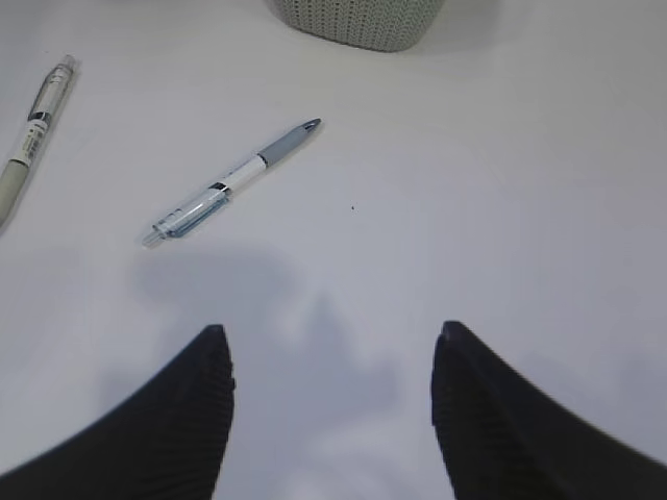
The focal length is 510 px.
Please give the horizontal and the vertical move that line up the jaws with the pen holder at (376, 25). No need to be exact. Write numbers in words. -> Right forty-one millimetres, then up fifty-four millimetres
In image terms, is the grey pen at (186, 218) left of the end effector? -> Yes
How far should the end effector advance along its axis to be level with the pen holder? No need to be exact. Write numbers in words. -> Three hundred six millimetres
